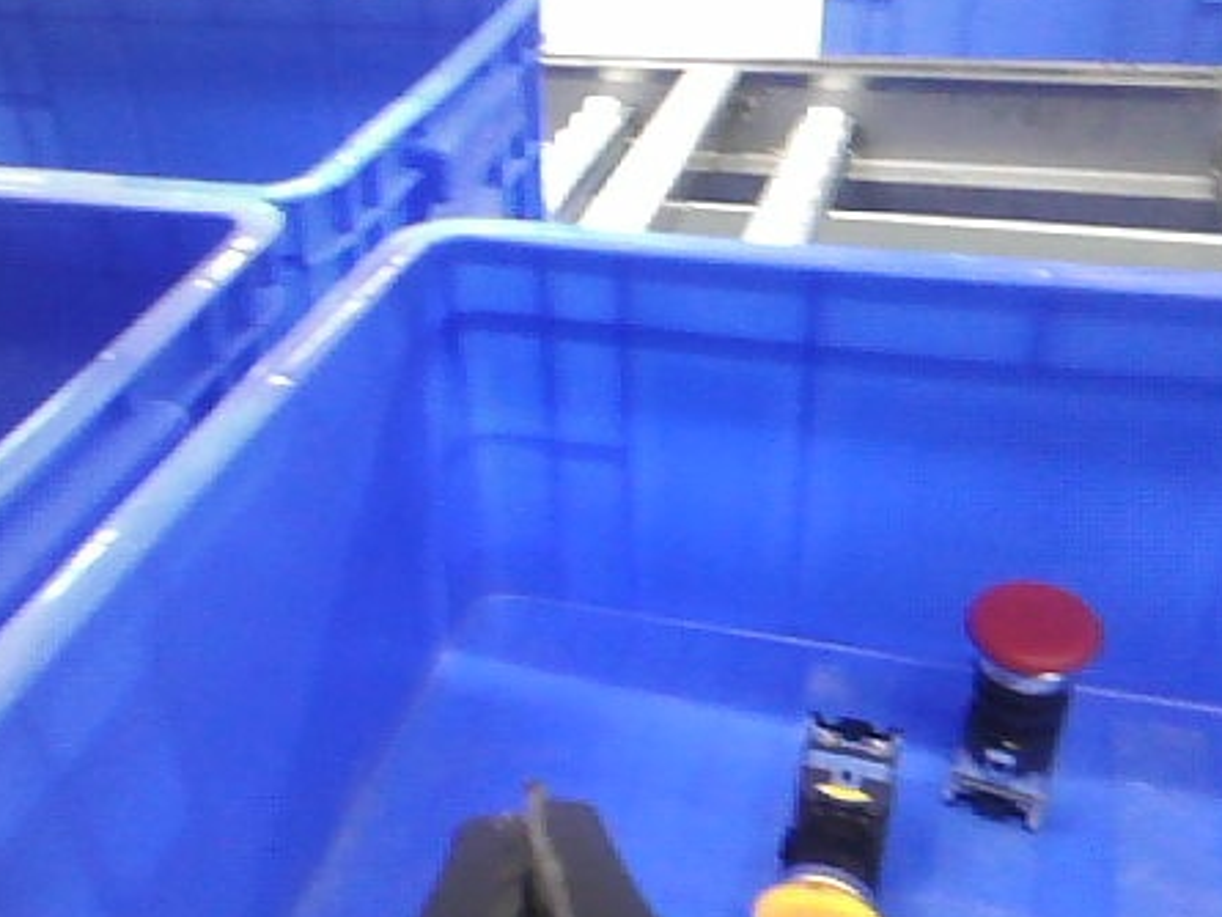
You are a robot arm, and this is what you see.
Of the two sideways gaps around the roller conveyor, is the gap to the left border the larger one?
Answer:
yes
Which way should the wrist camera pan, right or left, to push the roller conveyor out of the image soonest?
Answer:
left
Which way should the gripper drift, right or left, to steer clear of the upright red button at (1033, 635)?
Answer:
left
